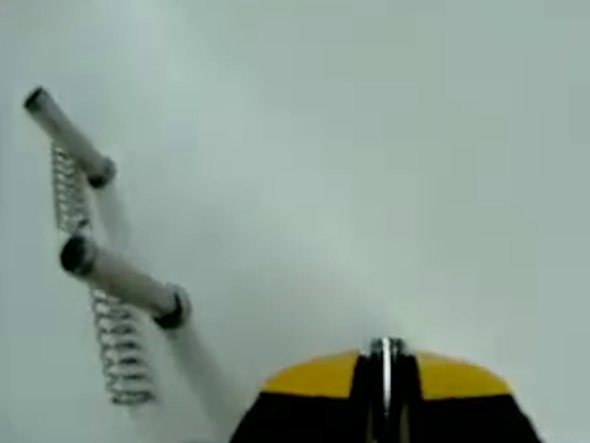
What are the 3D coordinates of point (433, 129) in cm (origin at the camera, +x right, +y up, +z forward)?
(5.7, 3.8, 15.7)

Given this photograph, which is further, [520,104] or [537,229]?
[520,104]

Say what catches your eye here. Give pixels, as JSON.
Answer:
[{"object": "held pin", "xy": [382, 428]}]

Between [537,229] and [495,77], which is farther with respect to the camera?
[495,77]

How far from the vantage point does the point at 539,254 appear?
127 millimetres

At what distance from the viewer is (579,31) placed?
0.550 ft

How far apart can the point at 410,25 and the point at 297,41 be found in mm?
61

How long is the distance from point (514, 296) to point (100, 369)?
0.520 ft

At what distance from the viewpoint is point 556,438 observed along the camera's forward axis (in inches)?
3.92

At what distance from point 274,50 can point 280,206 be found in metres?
0.090

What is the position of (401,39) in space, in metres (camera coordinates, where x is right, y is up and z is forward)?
(0.051, 0.092, 0.183)

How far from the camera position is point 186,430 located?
12.7 cm

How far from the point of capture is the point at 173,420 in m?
0.129

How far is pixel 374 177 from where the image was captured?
0.153m

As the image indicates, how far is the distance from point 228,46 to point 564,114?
0.175 metres

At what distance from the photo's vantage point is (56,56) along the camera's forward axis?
24.1 centimetres

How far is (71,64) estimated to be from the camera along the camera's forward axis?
0.231 m

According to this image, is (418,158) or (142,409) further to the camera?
(418,158)
